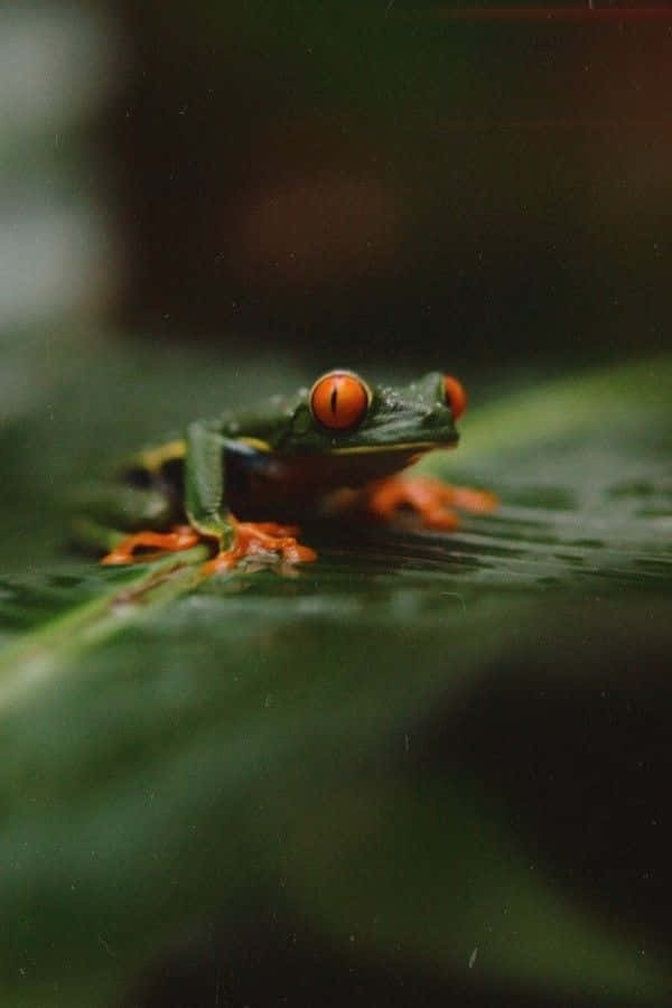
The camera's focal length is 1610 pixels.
What's the z-distance of the frog @ 287,472 from the camera?
[A] 120 mm
[B] 183 mm
[C] 279 mm
[D] 78 mm
B

i need the depth for the spot at pixel 112,132
[A] 902 mm
[B] 234 mm
[C] 460 mm
[D] 1768 mm
B

Straight-line distance, the frog @ 287,472 to the spot at pixel 114,719?
[A] 79 mm
[B] 50 mm
B

